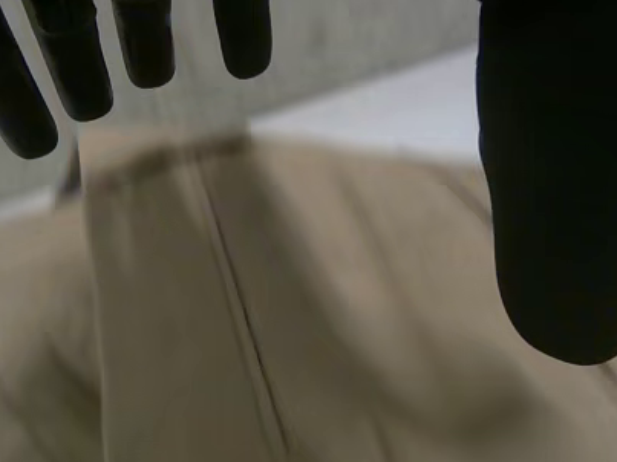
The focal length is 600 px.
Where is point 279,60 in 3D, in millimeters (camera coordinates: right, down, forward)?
(-36, -203, 726)

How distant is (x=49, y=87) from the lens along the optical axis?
604 mm

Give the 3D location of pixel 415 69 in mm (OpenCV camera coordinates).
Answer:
(137, -209, 809)

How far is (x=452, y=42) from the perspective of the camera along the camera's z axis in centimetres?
84.5

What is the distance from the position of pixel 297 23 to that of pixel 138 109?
0.217 meters

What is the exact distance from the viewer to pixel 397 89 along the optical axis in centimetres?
75.3

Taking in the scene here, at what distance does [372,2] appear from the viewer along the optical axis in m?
0.768

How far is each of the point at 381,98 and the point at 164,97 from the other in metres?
0.255

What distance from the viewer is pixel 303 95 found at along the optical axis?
75.5cm

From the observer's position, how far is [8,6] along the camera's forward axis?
0.568 meters

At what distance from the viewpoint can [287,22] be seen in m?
0.718

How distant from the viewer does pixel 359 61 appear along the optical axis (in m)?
0.782

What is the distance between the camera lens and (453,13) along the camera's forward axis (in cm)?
83.3

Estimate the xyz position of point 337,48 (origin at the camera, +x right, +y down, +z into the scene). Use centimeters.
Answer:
(3.4, -22.6, 76.1)
